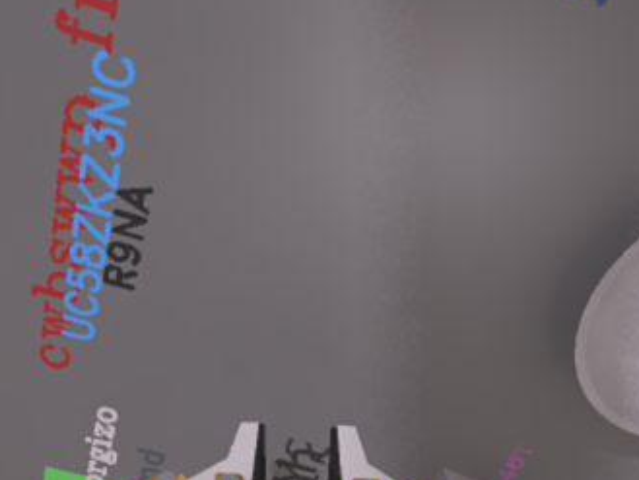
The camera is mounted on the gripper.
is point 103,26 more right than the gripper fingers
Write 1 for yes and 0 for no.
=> 0
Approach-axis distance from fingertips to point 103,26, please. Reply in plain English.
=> Roughly 34 millimetres.
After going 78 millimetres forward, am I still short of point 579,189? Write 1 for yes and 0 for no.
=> 0
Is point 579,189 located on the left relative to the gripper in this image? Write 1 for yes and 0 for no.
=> 0
